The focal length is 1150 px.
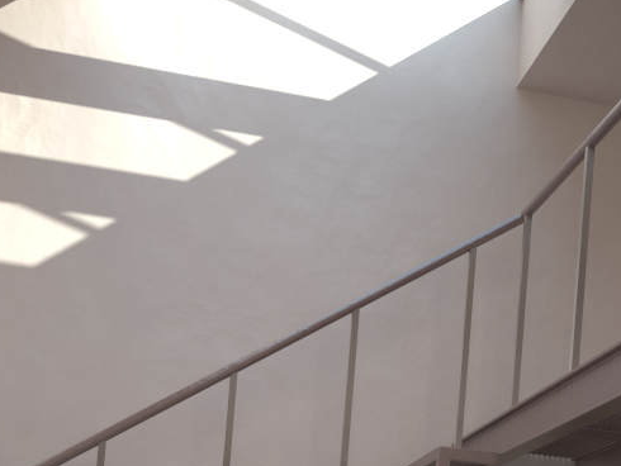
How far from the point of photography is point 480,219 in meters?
6.67

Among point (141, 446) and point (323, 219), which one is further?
point (323, 219)

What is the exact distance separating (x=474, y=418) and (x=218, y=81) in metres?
2.22

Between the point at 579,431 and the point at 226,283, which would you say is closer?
the point at 579,431

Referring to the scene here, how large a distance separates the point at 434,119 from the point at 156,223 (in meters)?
1.64

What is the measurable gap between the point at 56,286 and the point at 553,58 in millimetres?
2863

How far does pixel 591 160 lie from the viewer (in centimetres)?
488

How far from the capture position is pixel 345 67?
683cm

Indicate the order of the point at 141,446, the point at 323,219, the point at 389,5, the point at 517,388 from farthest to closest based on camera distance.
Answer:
the point at 389,5
the point at 323,219
the point at 141,446
the point at 517,388

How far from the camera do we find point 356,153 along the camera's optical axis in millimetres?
6686

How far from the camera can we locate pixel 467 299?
5547mm

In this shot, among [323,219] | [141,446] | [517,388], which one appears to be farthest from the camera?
[323,219]

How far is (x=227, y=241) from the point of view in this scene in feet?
21.1

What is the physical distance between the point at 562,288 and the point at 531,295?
187 mm

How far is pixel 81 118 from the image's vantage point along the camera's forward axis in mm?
6523

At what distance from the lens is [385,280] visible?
6.48 m

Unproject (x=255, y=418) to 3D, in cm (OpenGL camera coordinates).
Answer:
(-30, -94, -614)

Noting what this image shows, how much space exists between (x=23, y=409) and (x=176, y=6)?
2.27 m

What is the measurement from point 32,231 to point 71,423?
993mm

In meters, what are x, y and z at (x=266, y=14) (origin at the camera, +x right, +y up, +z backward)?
(-0.22, 1.10, -6.85)

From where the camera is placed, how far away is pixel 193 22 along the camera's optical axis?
22.2 feet

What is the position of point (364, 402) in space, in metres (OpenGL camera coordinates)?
(0.28, -0.87, -6.25)

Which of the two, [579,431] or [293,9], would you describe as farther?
[293,9]
